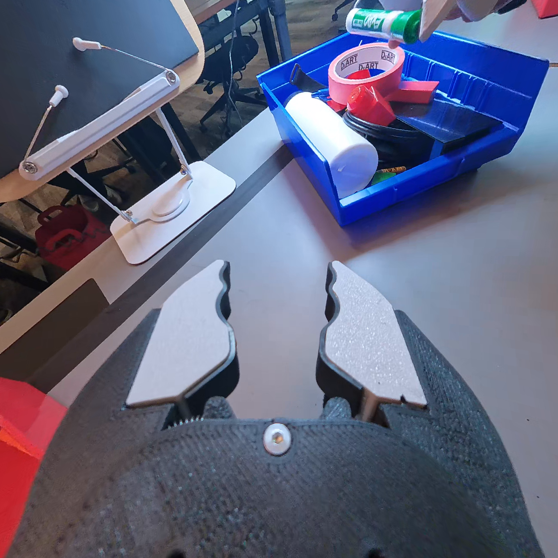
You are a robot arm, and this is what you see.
Input: Which of these two is further from the camera: the white tablet stand at (x=172, y=211), the grey table at (x=422, y=302)? Tell me briefly.
Output: The white tablet stand sits farther back.
Input: how far away is the marker at (x=380, y=21) from the camera in this shot
Tell me briefly.
Output: 20.8 centimeters or so.
Input: Tell me the distance between the camera and the surface at (x=105, y=384). Tell me briefly.
Output: Around 6.4 centimeters.
Input: Okay, the surface at (x=73, y=232) versus the surface at (x=269, y=223): which one's closer to the camera? Tell me briefly.
Output: The surface at (x=269, y=223) is the nearer one.
